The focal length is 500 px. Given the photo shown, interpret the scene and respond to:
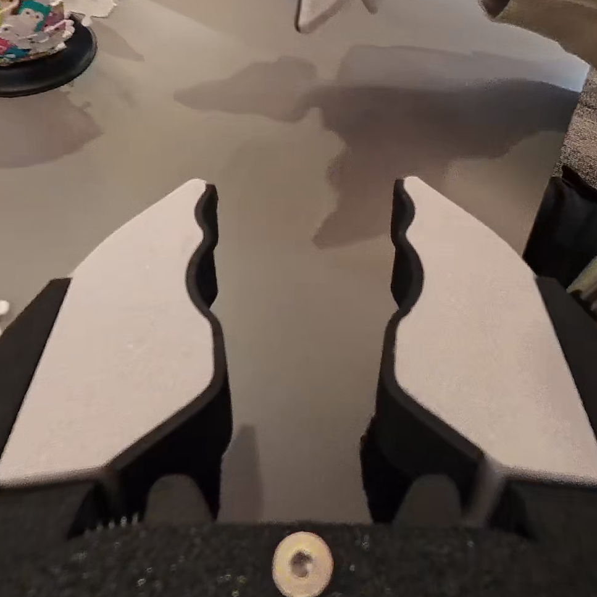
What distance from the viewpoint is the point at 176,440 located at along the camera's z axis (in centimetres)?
7.1

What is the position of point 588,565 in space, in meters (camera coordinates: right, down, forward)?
(0.031, 0.027, 0.057)

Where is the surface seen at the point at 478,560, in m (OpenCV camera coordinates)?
(0.018, 0.025, 0.054)

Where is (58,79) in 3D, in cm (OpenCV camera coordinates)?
(-13.8, -12.7, 27.1)

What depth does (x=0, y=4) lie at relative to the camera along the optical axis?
209mm

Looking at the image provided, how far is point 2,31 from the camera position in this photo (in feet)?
0.72

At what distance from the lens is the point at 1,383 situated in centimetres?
7.6

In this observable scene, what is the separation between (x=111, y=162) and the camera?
25.8 cm

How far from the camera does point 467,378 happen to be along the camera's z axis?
0.07m

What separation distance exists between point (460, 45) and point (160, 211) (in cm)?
33.3

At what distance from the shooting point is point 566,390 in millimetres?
73

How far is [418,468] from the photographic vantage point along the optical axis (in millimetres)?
77

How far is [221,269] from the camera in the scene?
23.7cm
